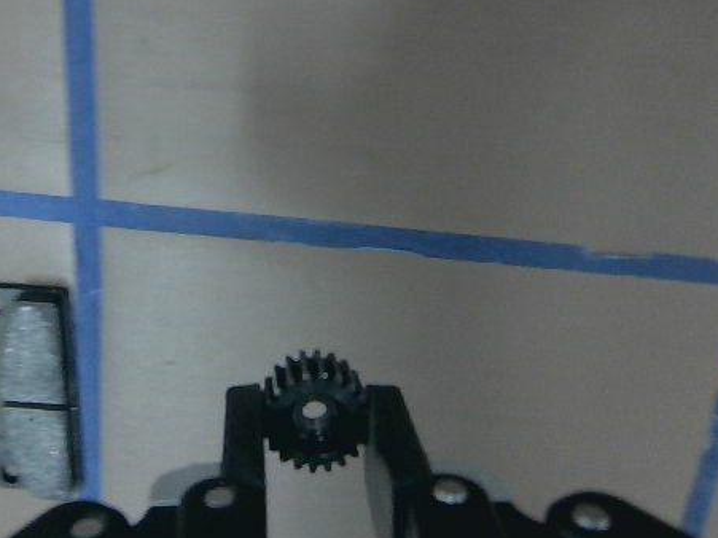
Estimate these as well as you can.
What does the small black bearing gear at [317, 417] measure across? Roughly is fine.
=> approximately 2 centimetres
